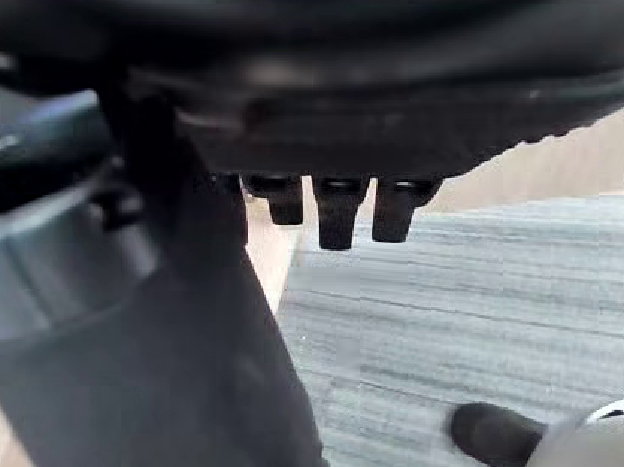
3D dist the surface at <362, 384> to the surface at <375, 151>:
23 inches
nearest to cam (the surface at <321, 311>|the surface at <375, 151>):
the surface at <375, 151>
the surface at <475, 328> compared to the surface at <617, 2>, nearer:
the surface at <617, 2>
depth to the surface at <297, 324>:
27 inches
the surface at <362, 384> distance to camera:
24 inches
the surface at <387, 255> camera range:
26 inches
